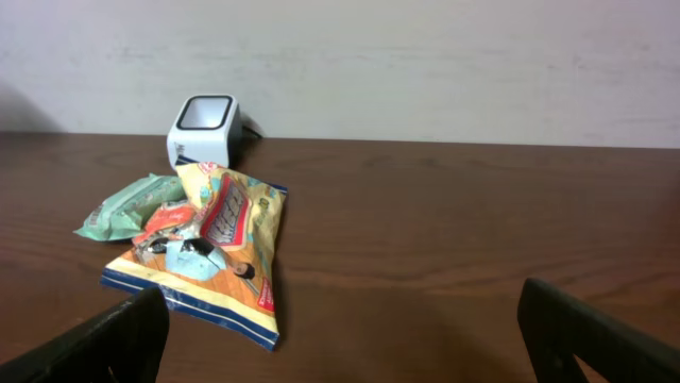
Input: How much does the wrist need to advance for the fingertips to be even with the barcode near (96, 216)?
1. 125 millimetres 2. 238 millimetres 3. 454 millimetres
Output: 2. 238 millimetres
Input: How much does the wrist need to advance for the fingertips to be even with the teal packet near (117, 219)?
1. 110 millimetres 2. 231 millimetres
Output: 2. 231 millimetres
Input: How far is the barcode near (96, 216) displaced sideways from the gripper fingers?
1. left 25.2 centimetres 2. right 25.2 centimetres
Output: 1. left 25.2 centimetres
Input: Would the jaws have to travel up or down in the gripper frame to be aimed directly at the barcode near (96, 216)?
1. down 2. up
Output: 1. down
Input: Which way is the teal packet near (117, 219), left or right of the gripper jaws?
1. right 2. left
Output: 2. left
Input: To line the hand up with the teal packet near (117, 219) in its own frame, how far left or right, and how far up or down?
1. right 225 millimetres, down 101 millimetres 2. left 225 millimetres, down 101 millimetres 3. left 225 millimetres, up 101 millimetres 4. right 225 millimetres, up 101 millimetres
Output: 2. left 225 millimetres, down 101 millimetres
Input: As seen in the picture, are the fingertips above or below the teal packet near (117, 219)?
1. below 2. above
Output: 1. below
